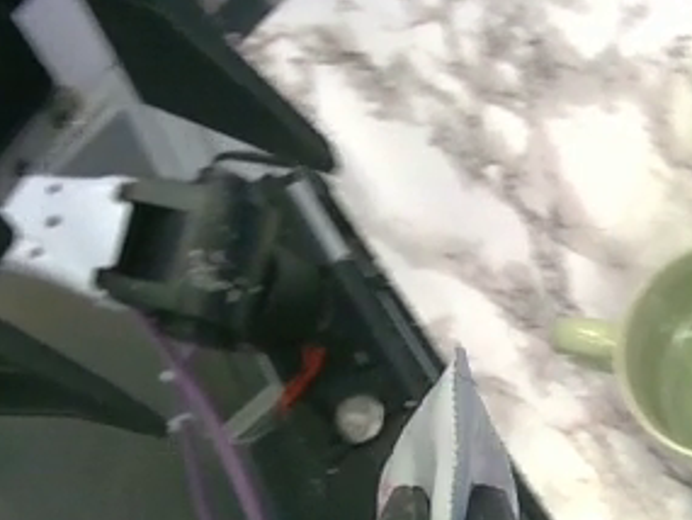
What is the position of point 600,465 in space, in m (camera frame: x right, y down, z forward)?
(0.133, 0.107, 0.482)

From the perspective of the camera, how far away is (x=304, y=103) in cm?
67.7

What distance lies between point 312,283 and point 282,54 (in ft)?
0.666

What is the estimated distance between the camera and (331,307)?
1.959 feet

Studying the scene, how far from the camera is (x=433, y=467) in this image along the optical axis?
0.439 feet

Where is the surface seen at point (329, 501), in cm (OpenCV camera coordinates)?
(-1.1, 14.4, 56.6)

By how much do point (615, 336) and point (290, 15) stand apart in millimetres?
410

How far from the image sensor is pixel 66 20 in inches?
30.04

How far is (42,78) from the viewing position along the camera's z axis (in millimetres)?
311

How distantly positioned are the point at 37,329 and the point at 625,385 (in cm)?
51.4

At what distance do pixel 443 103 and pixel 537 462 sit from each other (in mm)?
237

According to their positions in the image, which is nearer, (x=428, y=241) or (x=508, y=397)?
(x=508, y=397)

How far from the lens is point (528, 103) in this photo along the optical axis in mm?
576

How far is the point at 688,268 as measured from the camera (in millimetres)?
384

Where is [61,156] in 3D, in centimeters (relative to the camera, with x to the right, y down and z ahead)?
(-22.1, -7.8, 81.1)

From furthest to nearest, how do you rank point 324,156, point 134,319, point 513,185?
point 134,319
point 513,185
point 324,156

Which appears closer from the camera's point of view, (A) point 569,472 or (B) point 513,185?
(A) point 569,472

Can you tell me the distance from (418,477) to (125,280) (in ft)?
1.252

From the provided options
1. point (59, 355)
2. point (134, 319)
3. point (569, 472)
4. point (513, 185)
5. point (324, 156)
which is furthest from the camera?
point (134, 319)

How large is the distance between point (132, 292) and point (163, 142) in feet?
0.895

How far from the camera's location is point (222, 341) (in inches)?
20.89

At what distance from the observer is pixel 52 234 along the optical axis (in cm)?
51.4

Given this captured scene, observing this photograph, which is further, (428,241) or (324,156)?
(428,241)
